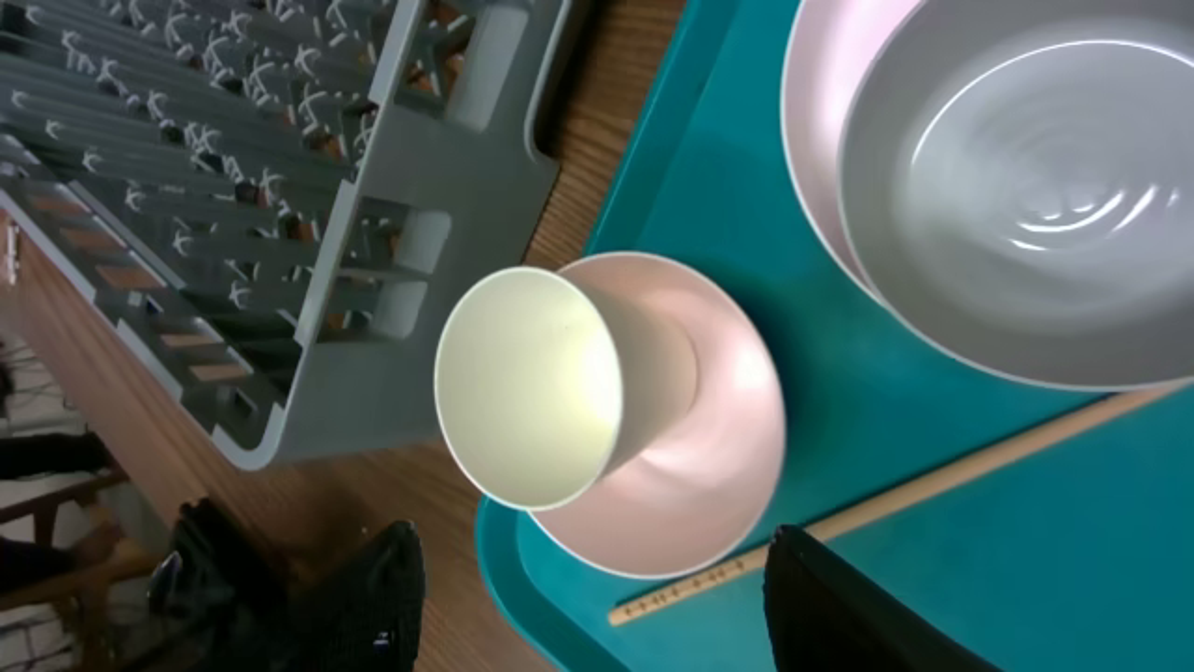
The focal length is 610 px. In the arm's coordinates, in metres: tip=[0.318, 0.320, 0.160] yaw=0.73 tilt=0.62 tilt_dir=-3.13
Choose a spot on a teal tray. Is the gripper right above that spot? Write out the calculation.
Teal tray: at (1038, 560)
Going straight down, the gripper lands at: (764, 427)
Offset right in the picture ≈ 0.082 m
Offset up in the picture ≈ -0.044 m
Picture right, in the arm's axes = (cos(yaw), sin(yaw)) = (cos(0.73), sin(0.73)) = (0.745, 0.667)
Picture up, in the arm's axes = (-sin(yaw), cos(yaw)) = (-0.667, 0.745)
Move = offset right × picture right + offset up × picture up = 0.082 × (0.745, 0.667) + (-0.044) × (-0.667, 0.745) = (0.090, 0.022) m
Goal = tip + move = (0.318, 0.320) + (0.090, 0.022) = (0.408, 0.342) m
Distance to move = √(0.090² + 0.022²) = 0.093 m
Lined up (within 0.02 m)? 0.093 ≥ 0.02, so no
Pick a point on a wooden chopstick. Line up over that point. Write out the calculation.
Wooden chopstick: at (1064, 428)
Going straight down, the gripper lands at: (764, 427)
Offset right in the picture ≈ 0.086 m
Offset up in the picture ≈ 0.002 m
Picture right, in the arm's axes = (cos(yaw), sin(yaw)) = (cos(0.73), sin(0.73)) = (0.745, 0.667)
Picture up, in the arm's axes = (-sin(yaw), cos(yaw)) = (-0.667, 0.745)
Move = offset right × picture right + offset up × picture up = 0.086 × (0.745, 0.667) + 0.002 × (-0.667, 0.745) = (0.063, 0.059) m
Goal = tip + move = (0.318, 0.320) + (0.063, 0.059) = (0.381, 0.379) m
Distance to move = √(0.063² + 0.059²) = 0.086 m
Lined up already (within 0.02 m)? 0.086 ≥ 0.02, so no
